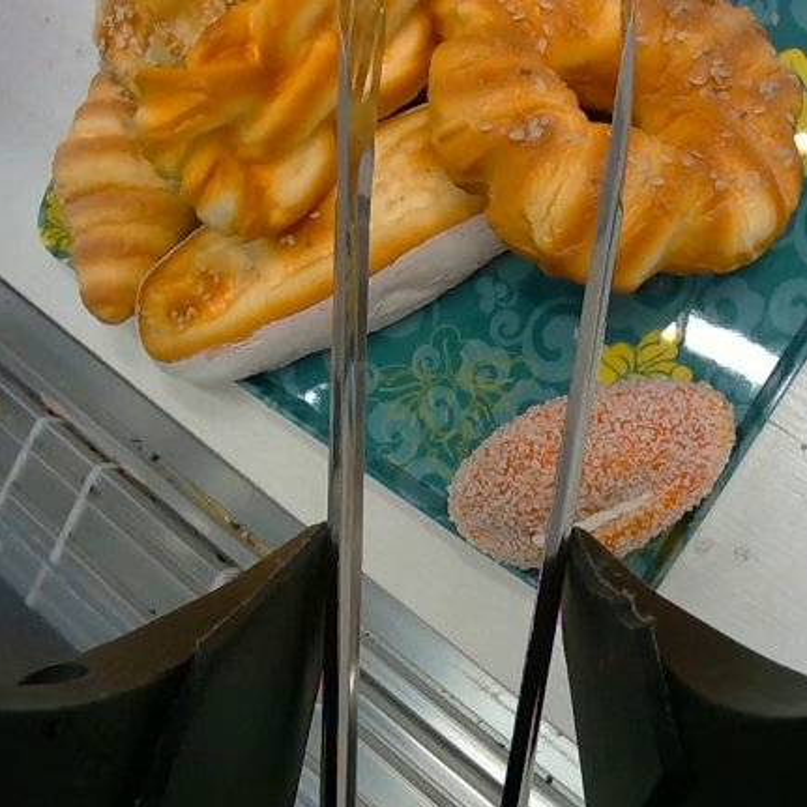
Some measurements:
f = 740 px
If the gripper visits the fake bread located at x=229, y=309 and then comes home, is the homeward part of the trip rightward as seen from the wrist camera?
yes
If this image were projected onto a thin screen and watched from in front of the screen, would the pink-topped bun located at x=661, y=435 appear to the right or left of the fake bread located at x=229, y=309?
right
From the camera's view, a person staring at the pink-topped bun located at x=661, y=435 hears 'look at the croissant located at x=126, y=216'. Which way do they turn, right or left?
left
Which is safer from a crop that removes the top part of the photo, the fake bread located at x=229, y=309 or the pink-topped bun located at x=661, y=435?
the pink-topped bun
